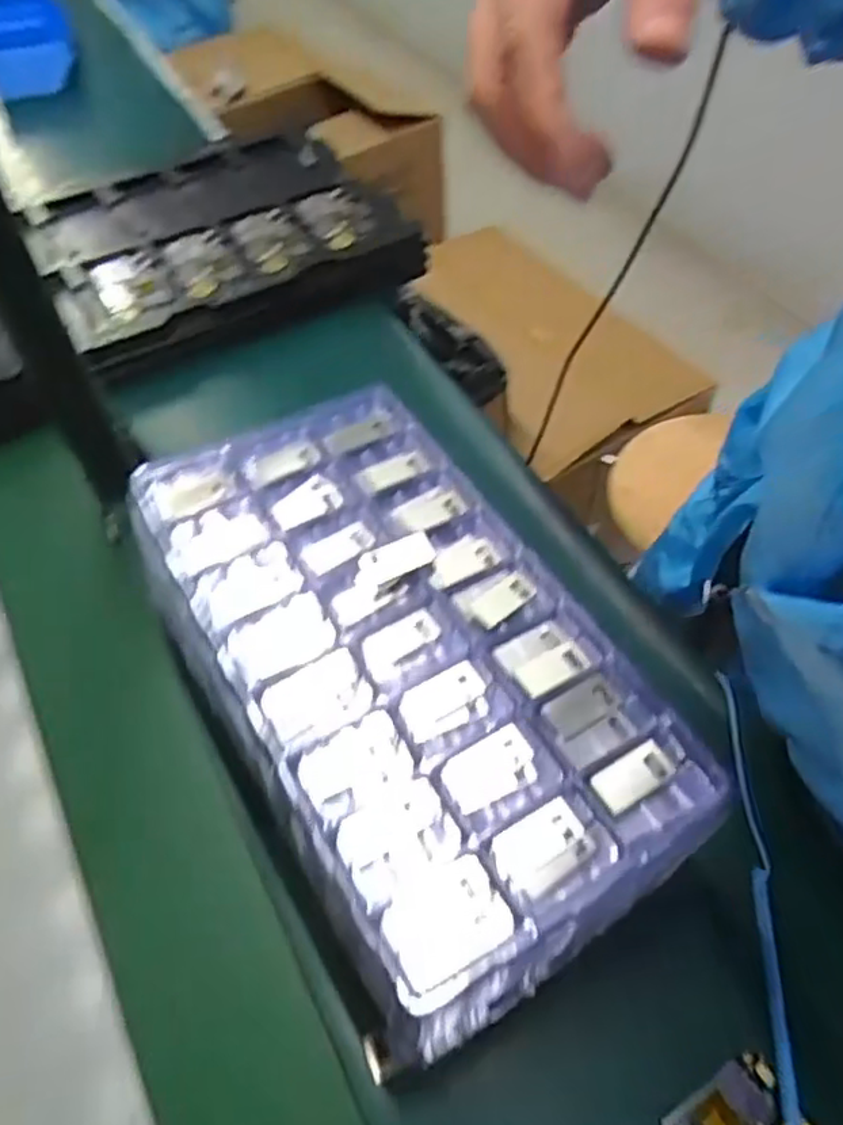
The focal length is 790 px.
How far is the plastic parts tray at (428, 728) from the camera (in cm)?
48.6
